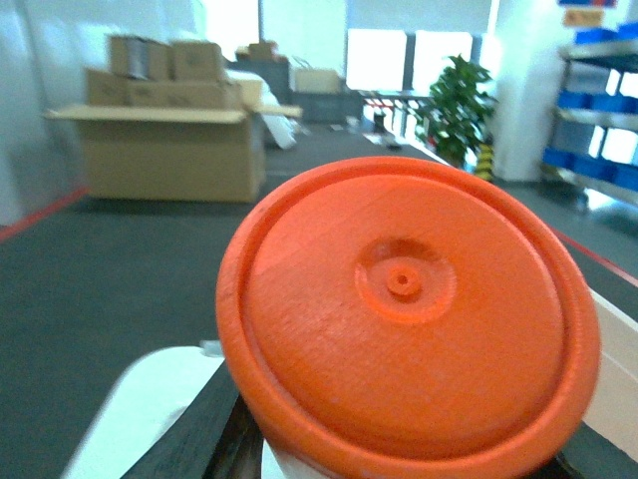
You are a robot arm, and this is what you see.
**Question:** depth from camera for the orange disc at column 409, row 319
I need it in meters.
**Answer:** I'd estimate 0.062 m.

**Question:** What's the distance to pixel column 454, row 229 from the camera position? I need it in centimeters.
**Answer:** Roughly 6.5 cm.

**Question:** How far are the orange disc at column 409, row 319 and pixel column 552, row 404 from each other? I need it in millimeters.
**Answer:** Roughly 24 mm in a straight line.

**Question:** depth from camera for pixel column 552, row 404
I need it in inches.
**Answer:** The depth is 2.3 in.

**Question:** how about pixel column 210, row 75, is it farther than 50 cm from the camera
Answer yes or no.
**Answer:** yes

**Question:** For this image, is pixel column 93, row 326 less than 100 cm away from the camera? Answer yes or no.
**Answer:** yes

